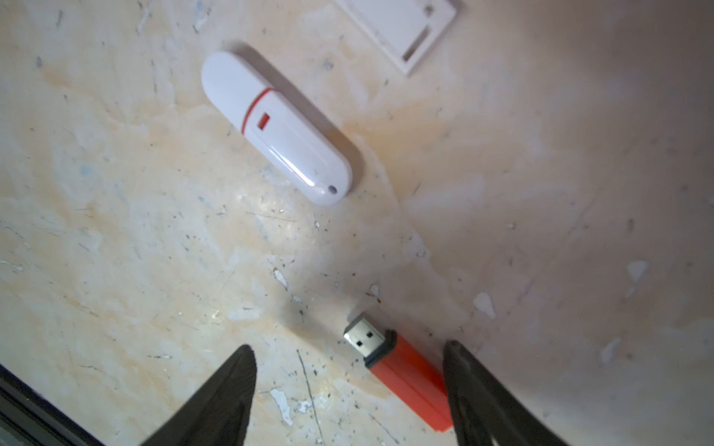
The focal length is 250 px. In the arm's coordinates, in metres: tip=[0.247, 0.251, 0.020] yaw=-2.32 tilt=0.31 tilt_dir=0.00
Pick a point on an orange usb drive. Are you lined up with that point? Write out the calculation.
Orange usb drive: at (395, 363)
Spot straight below the gripper: (353, 345)
Offset right in the picture ≈ 0.017 m
Offset up in the picture ≈ -0.001 m
Picture right, in the arm's axes = (cos(yaw), sin(yaw)) = (cos(-2.32), sin(-2.32)) = (-0.681, -0.732)
Picture up, in the arm's axes = (-sin(yaw), cos(yaw)) = (0.732, -0.681)
Move = offset right · picture right + offset up · picture up = 0.017 · (-0.681, -0.732) + (-0.001) · (0.732, -0.681) = (-0.012, -0.012) m
New position = tip + move = (0.247, 0.251) + (-0.012, -0.012) = (0.235, 0.239) m
Distance to move = √((-0.012)² + (-0.012)²) = 0.017 m
Lined up (within 0.02 m)? 0.017 < 0.02, so yes
